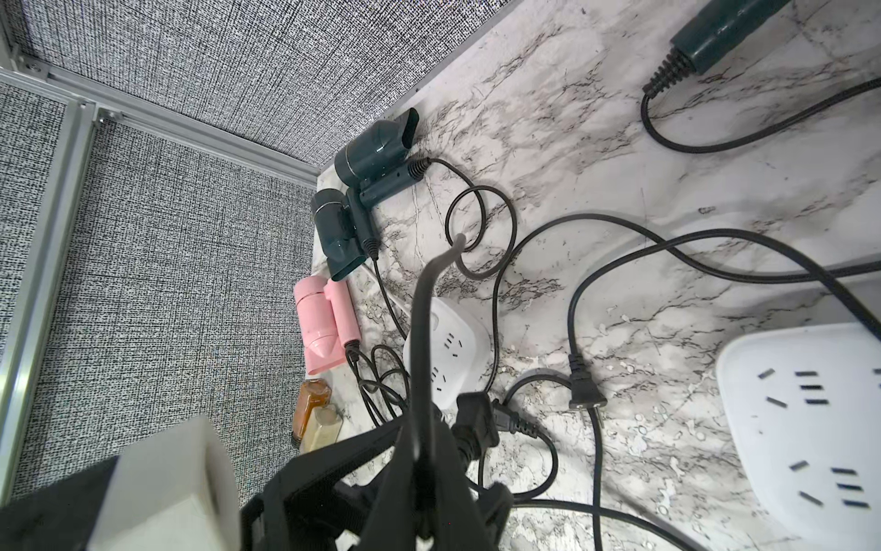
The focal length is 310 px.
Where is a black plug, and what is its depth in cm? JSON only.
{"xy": [588, 398], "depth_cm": 24.5}
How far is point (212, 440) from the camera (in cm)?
9.4
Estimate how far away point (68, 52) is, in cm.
47.9
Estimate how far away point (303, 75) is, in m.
0.531
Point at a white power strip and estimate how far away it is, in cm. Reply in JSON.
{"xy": [460, 337], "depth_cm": 33.3}
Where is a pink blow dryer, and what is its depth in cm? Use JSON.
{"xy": [326, 312], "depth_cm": 53.3}
